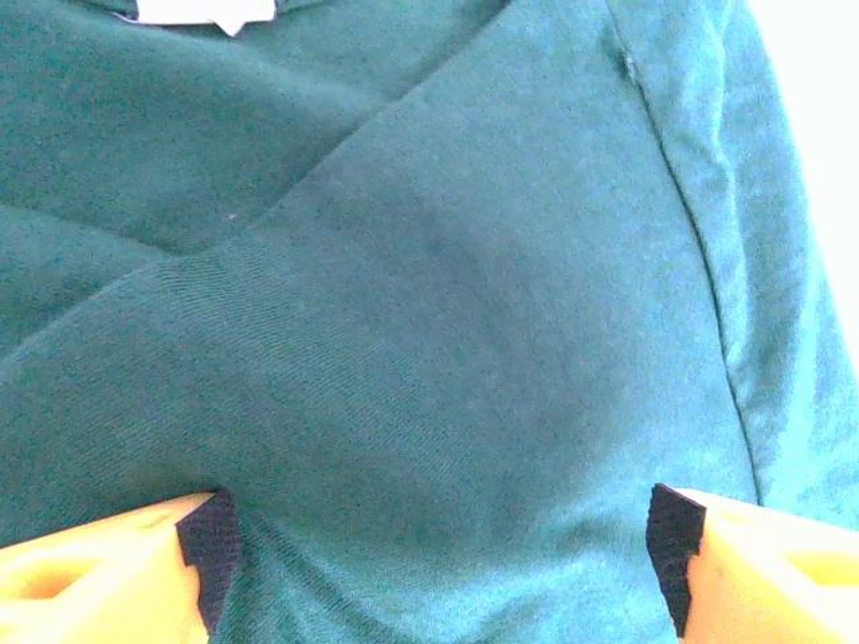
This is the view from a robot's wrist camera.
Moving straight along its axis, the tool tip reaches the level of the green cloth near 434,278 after 3.7 centimeters.
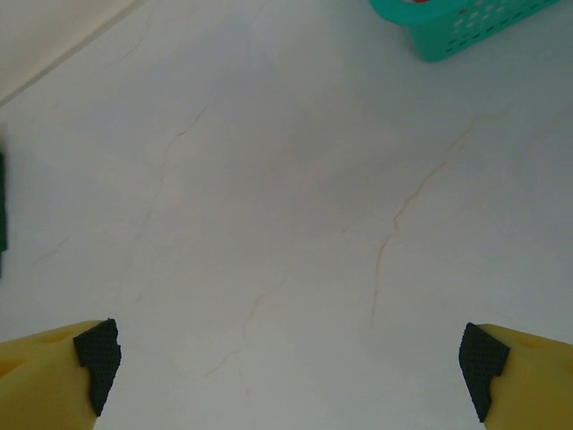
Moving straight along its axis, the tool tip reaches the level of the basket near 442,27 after 22.1 centimeters.
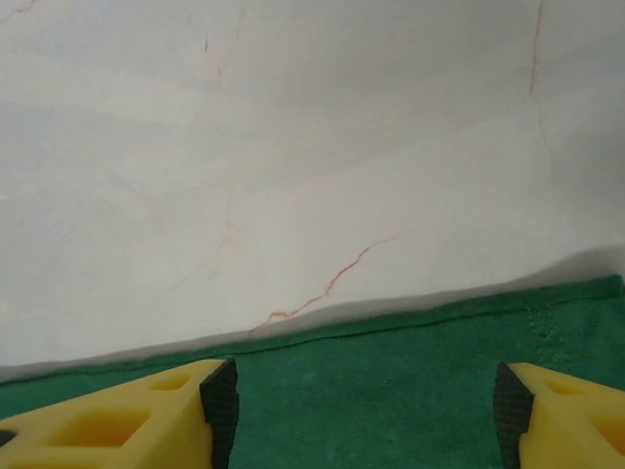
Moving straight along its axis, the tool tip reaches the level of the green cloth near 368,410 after 4.3 centimeters.
